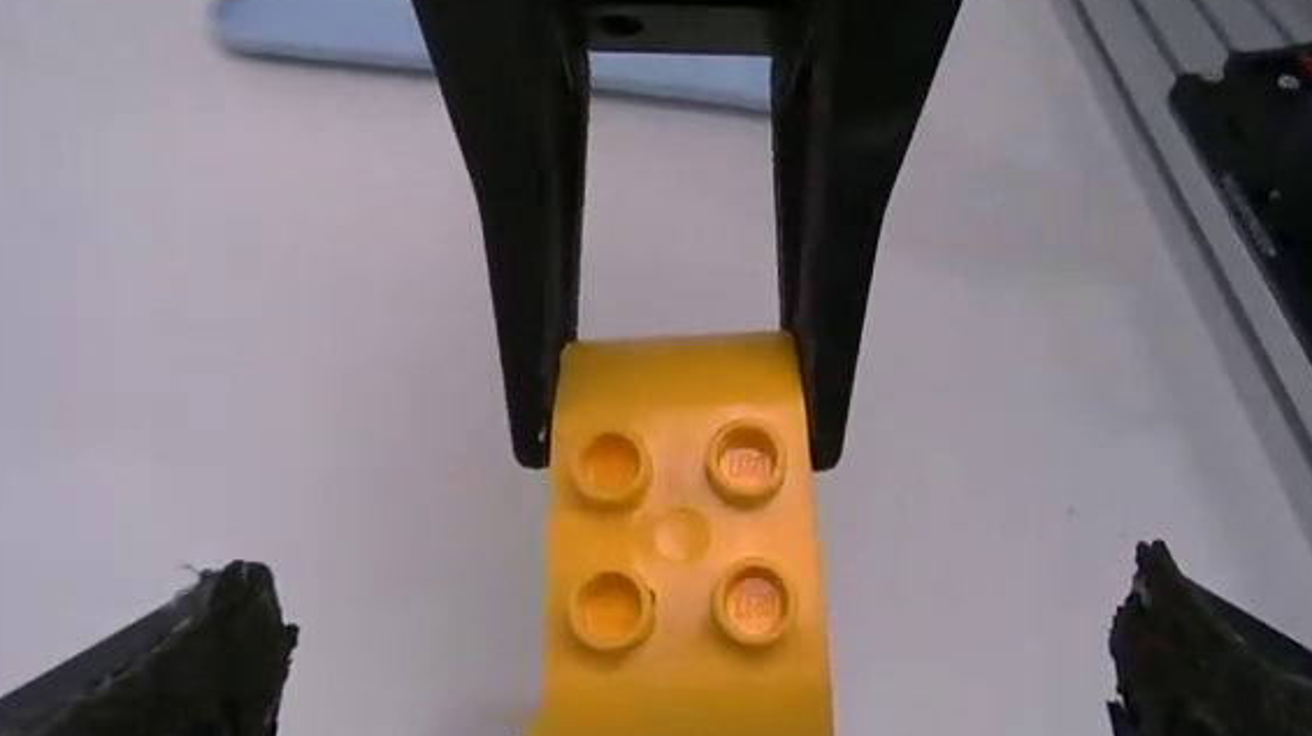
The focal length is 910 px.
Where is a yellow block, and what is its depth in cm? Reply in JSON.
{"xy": [688, 669], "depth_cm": 9.8}
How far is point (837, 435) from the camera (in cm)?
11.9
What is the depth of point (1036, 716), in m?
0.280
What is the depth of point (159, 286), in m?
0.367
